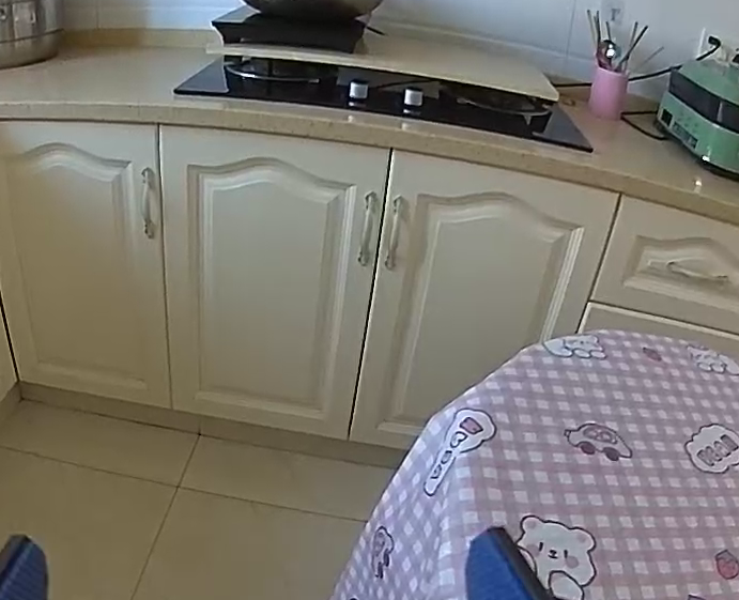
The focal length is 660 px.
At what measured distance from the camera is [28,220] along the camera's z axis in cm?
119.2

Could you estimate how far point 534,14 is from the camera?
144.2cm

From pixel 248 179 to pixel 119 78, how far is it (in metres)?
0.386

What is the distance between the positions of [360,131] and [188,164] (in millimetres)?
309

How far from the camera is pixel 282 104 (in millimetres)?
1106

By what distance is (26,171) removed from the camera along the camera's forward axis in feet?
3.716

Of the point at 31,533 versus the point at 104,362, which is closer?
the point at 31,533

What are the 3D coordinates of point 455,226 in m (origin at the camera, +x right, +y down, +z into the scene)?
(0.151, -0.129, 1.139)

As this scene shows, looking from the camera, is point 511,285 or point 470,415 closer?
point 470,415

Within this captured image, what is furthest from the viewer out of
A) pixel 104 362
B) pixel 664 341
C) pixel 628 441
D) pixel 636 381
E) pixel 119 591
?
pixel 104 362

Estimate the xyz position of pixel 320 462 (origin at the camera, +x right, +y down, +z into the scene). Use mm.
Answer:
(-107, 367, 1457)

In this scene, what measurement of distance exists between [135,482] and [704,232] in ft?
4.122

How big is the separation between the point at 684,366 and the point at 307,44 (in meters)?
0.829

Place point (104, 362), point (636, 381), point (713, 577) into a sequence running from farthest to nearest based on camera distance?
point (104, 362)
point (636, 381)
point (713, 577)

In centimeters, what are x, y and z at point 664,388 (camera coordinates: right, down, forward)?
(33.4, 9.0, 68.1)

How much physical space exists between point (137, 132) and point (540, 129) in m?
0.731

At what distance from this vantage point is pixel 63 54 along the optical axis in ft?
4.642

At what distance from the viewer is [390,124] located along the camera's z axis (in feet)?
3.528

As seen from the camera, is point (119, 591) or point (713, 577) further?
point (119, 591)

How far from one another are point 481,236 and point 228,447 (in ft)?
2.480

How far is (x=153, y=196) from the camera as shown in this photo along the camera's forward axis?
1154mm

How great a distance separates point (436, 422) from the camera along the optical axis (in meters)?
0.630

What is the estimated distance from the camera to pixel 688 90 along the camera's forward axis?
123.3 centimetres
